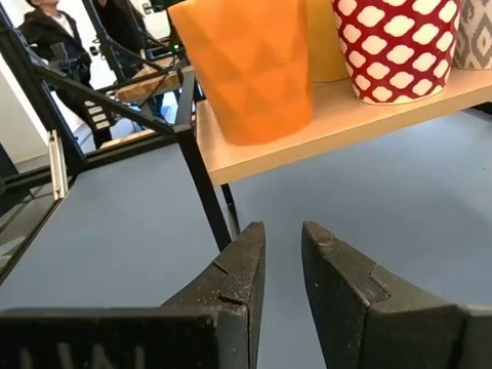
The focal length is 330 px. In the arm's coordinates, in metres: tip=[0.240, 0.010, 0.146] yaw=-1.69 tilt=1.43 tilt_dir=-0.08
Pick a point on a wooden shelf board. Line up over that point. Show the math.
Wooden shelf board: pixel (343, 129)
Going straight down, the gripper lands: below the picture
Offset right in the picture ≈ 0.041 m
Offset up in the picture ≈ 0.122 m
Picture right, in the arm's axes = (cos(yaw), sin(yaw)) = (cos(-1.69), sin(-1.69)) = (-0.119, -0.993)
Picture up, in the arm's axes = (-sin(yaw), cos(yaw)) = (0.993, -0.119)
Move = offset right × picture right + offset up × picture up = 0.041 × (-0.119, -0.993) + 0.122 × (0.993, -0.119) = (0.116, -0.055) m
Target = tip + move = (0.240, 0.010) + (0.116, -0.055) = (0.356, -0.045) m
Length of the move = √(0.116² + (-0.055)²) = 0.128 m
Lined up to begin with (within 0.02 m)? 0.128 ≥ 0.02, so no
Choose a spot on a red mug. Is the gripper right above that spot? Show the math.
Red mug: pixel (396, 46)
Going straight down, the gripper lands: below the picture
Offset right in the picture ≈ 0.083 m
Offset up in the picture ≈ 0.138 m
Picture right, in the arm's axes = (cos(yaw), sin(yaw)) = (cos(-1.69), sin(-1.69)) = (-0.119, -0.993)
Picture up, in the arm's axes = (-sin(yaw), cos(yaw)) = (0.993, -0.119)
Move = offset right × picture right + offset up × picture up = 0.083 × (-0.119, -0.993) + 0.138 × (0.993, -0.119) = (0.127, -0.099) m
Target = tip + move = (0.240, 0.010) + (0.127, -0.099) = (0.367, -0.089) m
Length of the move = √(0.127² + (-0.099)²) = 0.161 m
Lined up (within 0.02 m)? 0.161 ≥ 0.02, so no
